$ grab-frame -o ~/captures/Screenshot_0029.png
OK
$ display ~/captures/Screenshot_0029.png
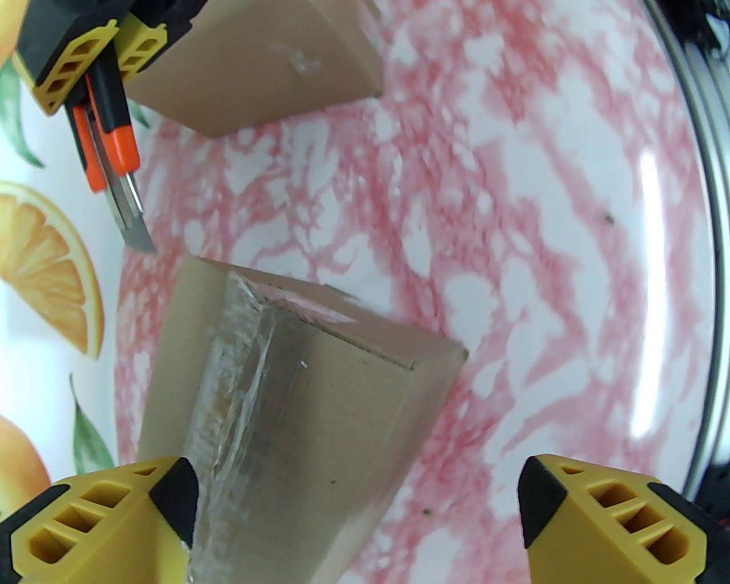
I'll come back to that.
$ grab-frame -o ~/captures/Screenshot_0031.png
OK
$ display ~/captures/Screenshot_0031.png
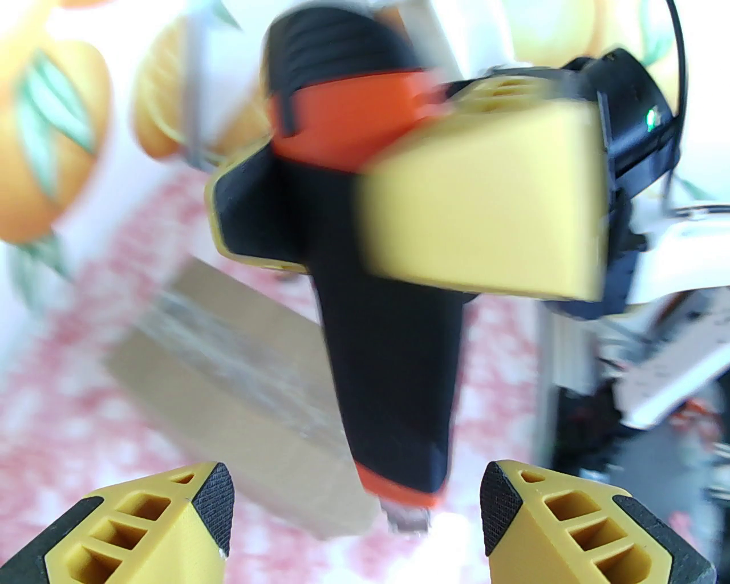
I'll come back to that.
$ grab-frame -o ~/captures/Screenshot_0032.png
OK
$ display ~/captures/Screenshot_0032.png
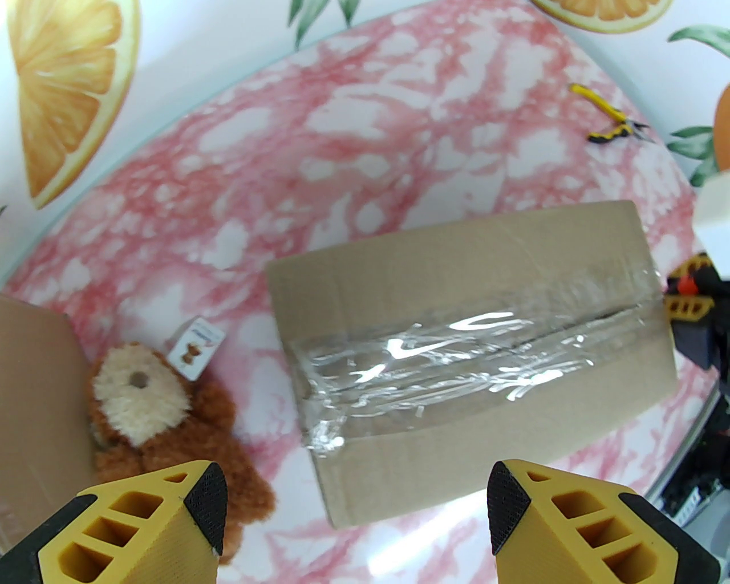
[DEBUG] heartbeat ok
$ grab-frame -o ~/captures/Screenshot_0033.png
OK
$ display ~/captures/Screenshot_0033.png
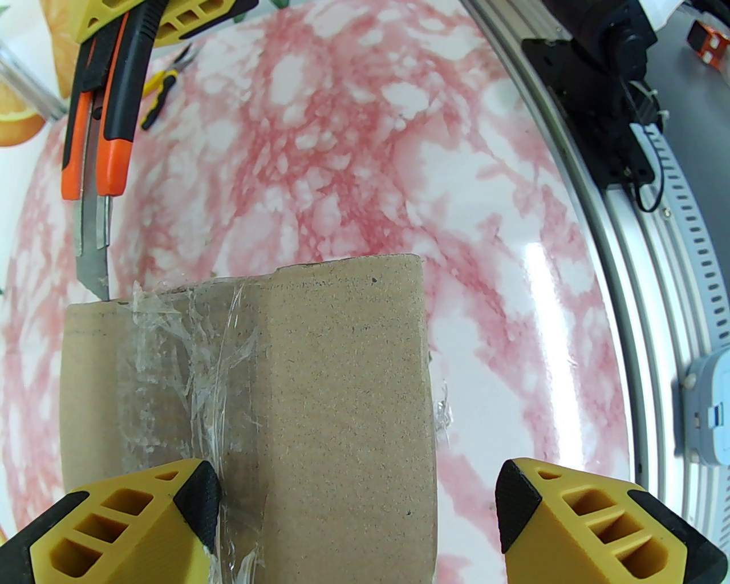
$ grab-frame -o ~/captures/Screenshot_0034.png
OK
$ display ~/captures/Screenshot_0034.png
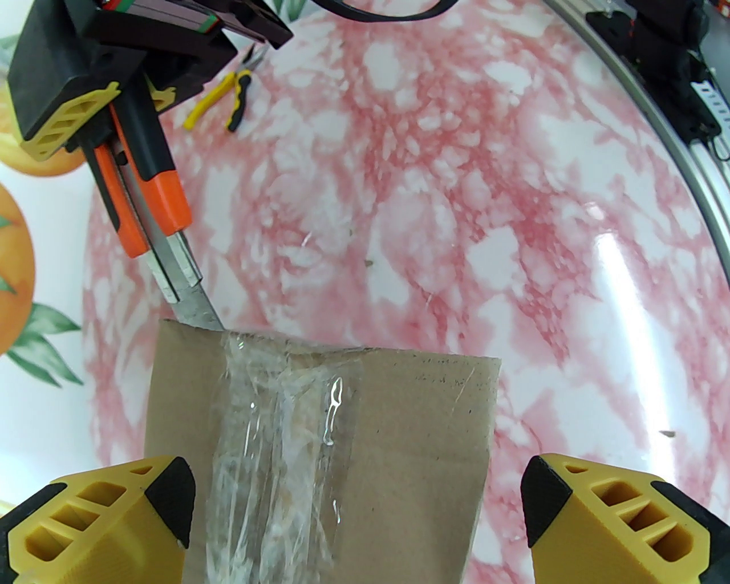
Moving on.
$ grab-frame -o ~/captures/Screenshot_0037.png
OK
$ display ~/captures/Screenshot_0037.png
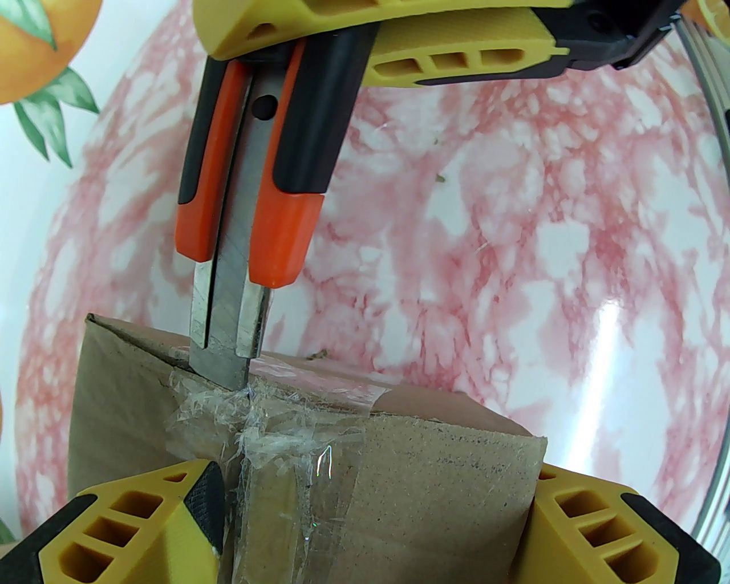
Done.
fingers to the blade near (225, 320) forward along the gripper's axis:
1.5 cm
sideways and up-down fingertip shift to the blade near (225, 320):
2.5 cm to the left, then 3.8 cm up
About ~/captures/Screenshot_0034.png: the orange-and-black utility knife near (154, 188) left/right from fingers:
5.5 cm to the left
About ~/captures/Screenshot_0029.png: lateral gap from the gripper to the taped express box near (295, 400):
1.7 cm to the left
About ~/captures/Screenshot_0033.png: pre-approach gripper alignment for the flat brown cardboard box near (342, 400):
0.2 cm to the right, then 1.7 cm up
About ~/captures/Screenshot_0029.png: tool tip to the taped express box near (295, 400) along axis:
5.6 cm
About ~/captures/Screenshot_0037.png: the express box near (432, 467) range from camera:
7.1 cm
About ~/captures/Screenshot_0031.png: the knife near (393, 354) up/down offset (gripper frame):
3.3 cm up
